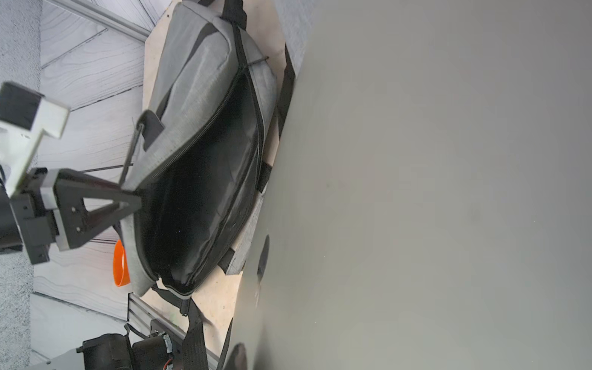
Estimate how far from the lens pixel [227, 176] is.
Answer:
Around 34.6 cm.
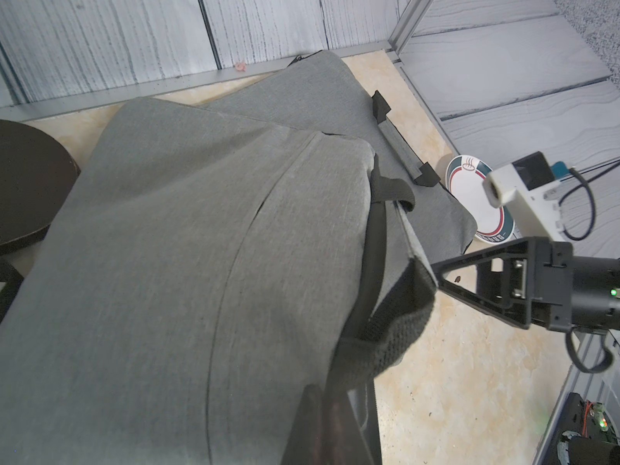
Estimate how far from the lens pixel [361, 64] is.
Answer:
Around 52.9 cm.
